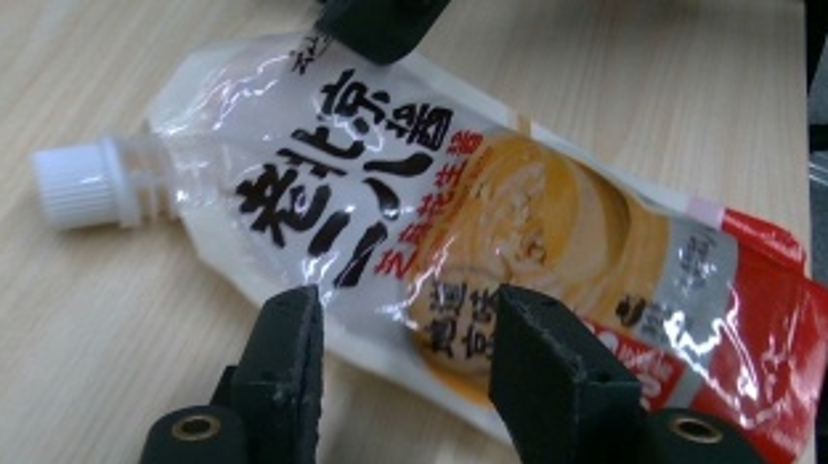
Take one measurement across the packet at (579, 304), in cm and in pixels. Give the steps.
Physical size ≈ 16.1 cm
Opposite edges: (155, 102), (813, 416)
Size in pixels = √((813 − 155)² + (416 − 102)²) = 729 px
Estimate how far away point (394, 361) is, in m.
0.126
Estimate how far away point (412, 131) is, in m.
0.151
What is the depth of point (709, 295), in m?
0.120
